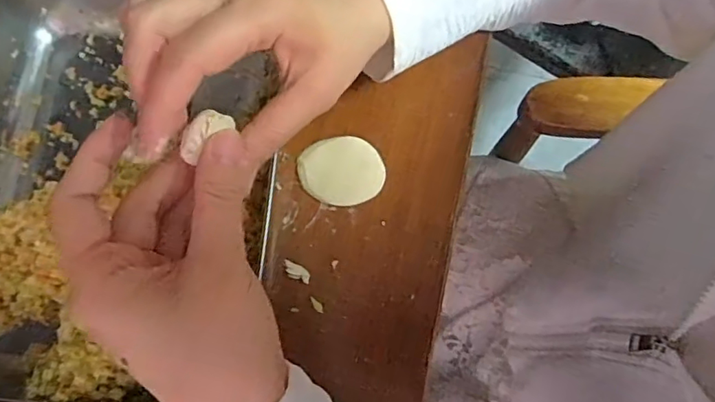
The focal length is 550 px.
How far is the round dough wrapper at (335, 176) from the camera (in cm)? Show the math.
Edge pixels: (296, 171), (386, 171)
Actual size: about 5.6 cm
Size in the image = 386 - 296 = 90 px
Depth = focal length * actual size / size in the image = 550 * 5.6 / 90 = 34.2 cm
